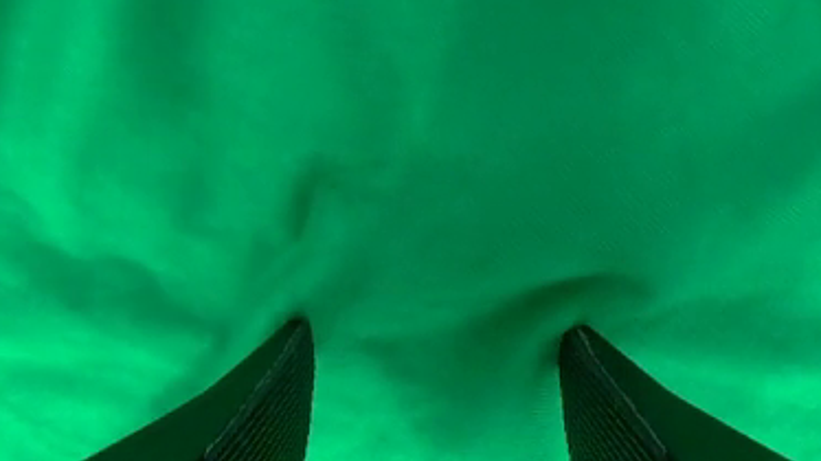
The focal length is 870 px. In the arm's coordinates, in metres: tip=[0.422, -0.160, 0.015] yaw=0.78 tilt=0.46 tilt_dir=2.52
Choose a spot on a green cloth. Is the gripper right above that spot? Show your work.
Green cloth: pixel (716, 38)
Where the gripper would land: (434, 344)
Gap right in the picture ≈ 0.041 m
Gap up in the picture ≈ 0.055 m
Picture right, in the arm's axes = (cos(yaw), sin(yaw)) = (cos(0.78), sin(0.78)) = (0.711, 0.703)
Picture up, in the arm's axes = (-sin(yaw), cos(yaw)) = (-0.703, 0.711)
Move = gap right * picture right + gap up * picture up = 0.041 * (0.711, 0.703) + 0.055 * (-0.703, 0.711) = (-0.010, 0.068) m
New position = tip + move = (0.422, -0.160) + (-0.010, 0.068) = (0.412, -0.092) m
Length of the move = sqrt((-0.010)^2 + 0.068^2) = 0.069 m
Lined up (within 0.02 m)? 0.069 >= 0.02, so no
